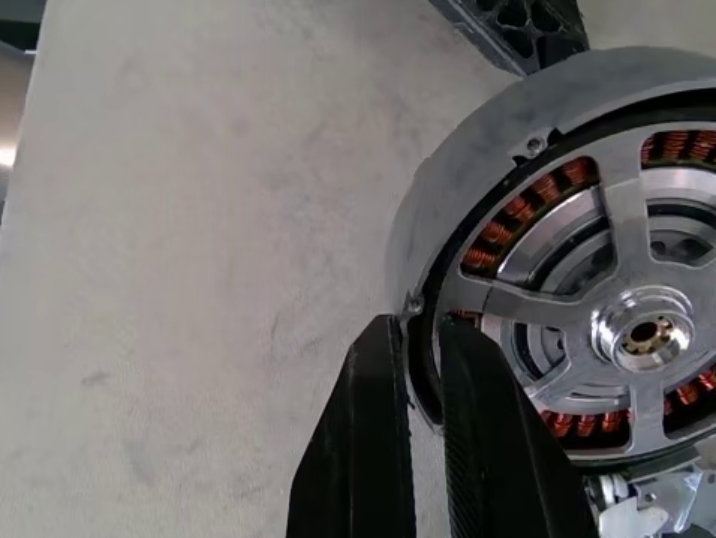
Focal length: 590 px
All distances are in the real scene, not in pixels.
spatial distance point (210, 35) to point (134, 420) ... 13 cm
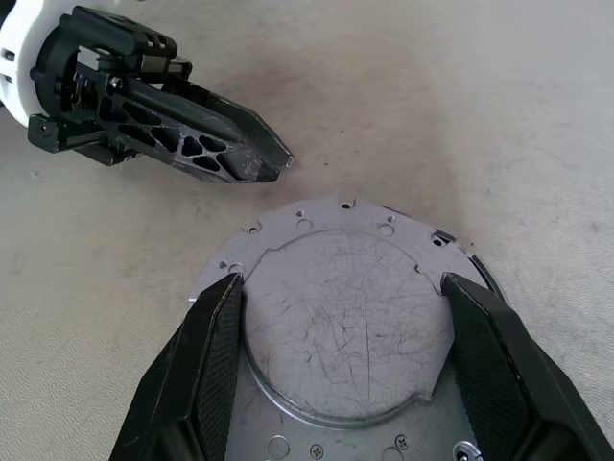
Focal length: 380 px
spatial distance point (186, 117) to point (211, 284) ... 7 cm
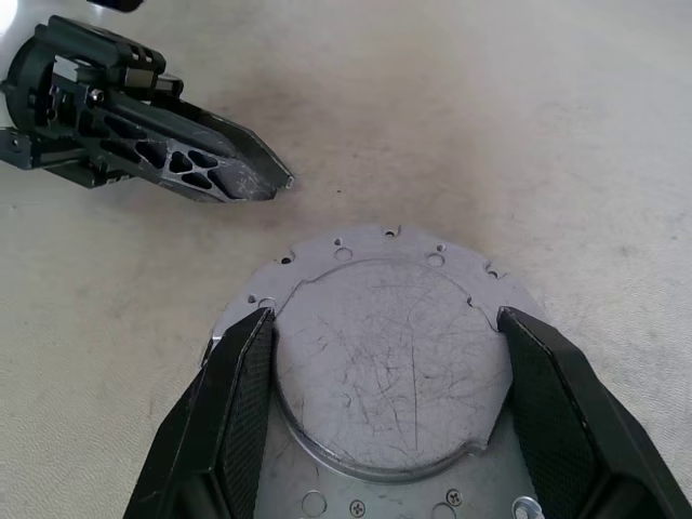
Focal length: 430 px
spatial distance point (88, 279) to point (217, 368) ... 12 cm
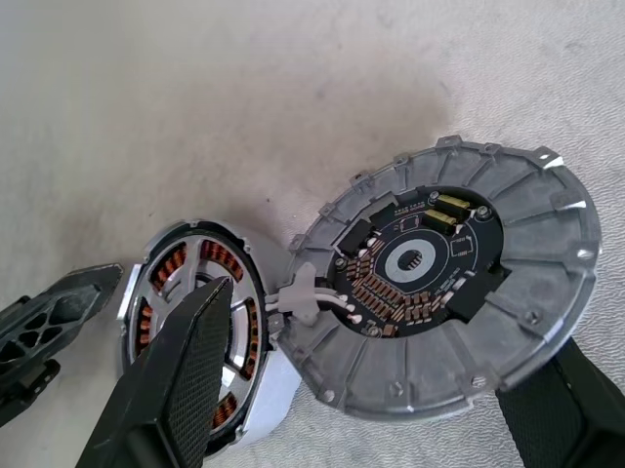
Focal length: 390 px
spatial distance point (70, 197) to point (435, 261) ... 27 cm
